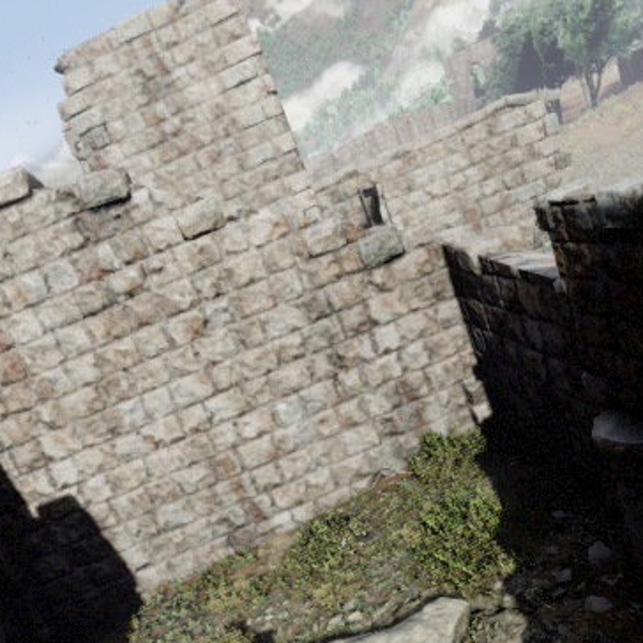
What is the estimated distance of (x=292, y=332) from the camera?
9097 mm

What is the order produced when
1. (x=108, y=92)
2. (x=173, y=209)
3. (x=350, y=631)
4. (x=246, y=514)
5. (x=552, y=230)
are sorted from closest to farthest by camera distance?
(x=552, y=230)
(x=350, y=631)
(x=173, y=209)
(x=246, y=514)
(x=108, y=92)

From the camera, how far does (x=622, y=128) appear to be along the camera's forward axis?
136 ft

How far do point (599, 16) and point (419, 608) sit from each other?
50332 millimetres

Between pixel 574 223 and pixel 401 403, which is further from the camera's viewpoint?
pixel 401 403

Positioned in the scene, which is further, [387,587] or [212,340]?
[212,340]

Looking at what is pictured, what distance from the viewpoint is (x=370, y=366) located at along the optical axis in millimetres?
9405

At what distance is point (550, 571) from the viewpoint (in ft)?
20.5

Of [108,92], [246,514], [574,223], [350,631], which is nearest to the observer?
[574,223]

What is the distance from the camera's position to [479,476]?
8.42 m

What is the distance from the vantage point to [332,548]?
8.21 metres

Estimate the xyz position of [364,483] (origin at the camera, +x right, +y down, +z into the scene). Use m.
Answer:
(0.74, 2.82, 9.63)

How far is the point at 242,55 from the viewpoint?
12.7m

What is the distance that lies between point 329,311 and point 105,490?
15.5 ft

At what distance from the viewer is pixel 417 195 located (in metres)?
14.5

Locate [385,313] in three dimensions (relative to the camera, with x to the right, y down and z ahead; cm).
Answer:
(103, -10, 934)

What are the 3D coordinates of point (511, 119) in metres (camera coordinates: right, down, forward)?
(4.42, -4.68, 14.22)

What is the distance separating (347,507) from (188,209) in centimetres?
545

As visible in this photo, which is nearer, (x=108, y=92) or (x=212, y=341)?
(x=212, y=341)

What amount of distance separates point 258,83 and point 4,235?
22.6 feet

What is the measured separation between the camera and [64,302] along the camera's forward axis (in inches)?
332

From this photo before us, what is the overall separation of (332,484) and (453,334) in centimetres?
325

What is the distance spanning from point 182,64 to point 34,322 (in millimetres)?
7159
